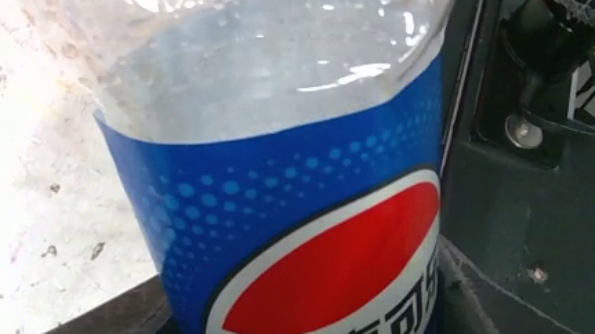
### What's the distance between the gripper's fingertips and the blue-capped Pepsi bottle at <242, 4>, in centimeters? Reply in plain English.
Around 8.8 cm to the blue-capped Pepsi bottle at <242, 4>.

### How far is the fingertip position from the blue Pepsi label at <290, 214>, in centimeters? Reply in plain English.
It's 7.7 cm.

